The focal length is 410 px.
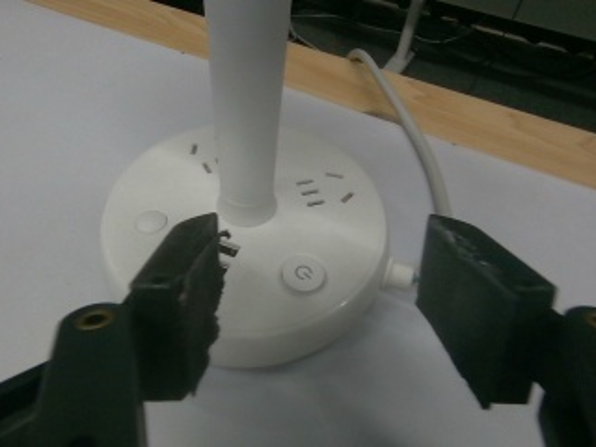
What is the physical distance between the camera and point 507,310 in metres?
0.070

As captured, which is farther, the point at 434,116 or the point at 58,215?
the point at 434,116

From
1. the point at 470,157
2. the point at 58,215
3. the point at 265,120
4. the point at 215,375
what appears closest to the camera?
the point at 265,120

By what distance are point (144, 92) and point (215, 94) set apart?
6.47 inches

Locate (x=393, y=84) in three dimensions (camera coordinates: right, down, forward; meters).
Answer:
(0.079, -0.114, 0.337)

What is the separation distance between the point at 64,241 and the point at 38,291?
27mm

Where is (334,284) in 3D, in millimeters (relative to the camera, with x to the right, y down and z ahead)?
(13, 22, 147)

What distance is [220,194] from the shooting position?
0.158 metres

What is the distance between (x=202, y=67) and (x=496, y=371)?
27.4 cm

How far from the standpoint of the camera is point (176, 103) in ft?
0.840

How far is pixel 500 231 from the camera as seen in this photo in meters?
0.213

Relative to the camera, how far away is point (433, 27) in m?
1.991

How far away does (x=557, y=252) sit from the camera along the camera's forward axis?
0.209 metres

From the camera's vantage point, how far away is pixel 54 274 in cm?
17.0

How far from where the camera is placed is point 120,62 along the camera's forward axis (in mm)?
281

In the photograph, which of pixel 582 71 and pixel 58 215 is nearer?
pixel 58 215

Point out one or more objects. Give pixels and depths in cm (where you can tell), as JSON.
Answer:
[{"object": "white cable", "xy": [408, 120]}, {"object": "power button", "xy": [302, 272], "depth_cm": 14.7}, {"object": "stem", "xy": [246, 92], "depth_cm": 11.7}]
